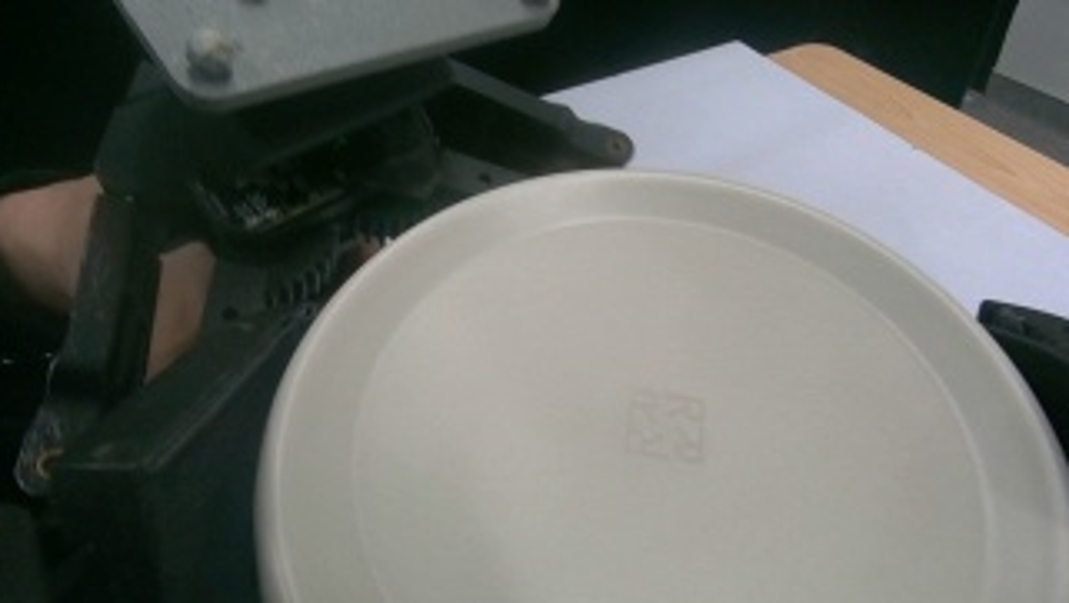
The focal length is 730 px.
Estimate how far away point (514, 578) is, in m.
0.064
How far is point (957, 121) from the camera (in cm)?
54.5
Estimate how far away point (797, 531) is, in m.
0.068
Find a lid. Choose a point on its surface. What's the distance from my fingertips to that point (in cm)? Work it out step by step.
Where the fingertips would meet: pixel (632, 334), depth ≈ 11.2 cm
Lid: pixel (671, 444), depth ≈ 7.3 cm
Forward = object depth − fingertip depth = 7.3 − 11.2 = -3.9 cm
Right of the fingertips ≈ 0.1 cm
Down from the fingertips ≈ 0.9 cm
Distance = √(forward² + right² + down²) = √((-3.9)² + 0.1² + 0.9²) = 4.0 cm
